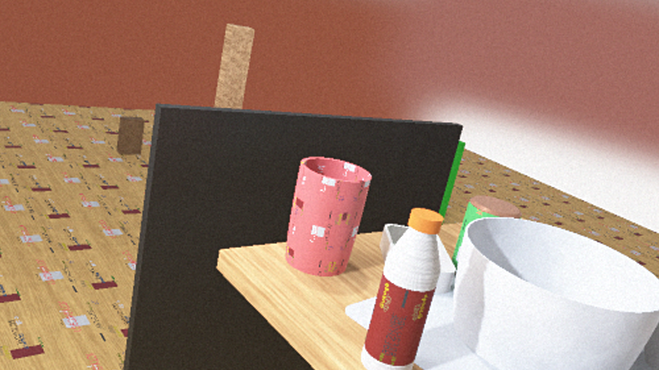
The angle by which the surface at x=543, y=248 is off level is 85°.
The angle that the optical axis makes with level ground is 18°.
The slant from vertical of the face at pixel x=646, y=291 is 4°.
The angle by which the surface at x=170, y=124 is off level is 90°.
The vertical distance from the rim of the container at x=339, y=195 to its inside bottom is 12 cm.
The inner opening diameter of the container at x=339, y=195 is 8 cm.
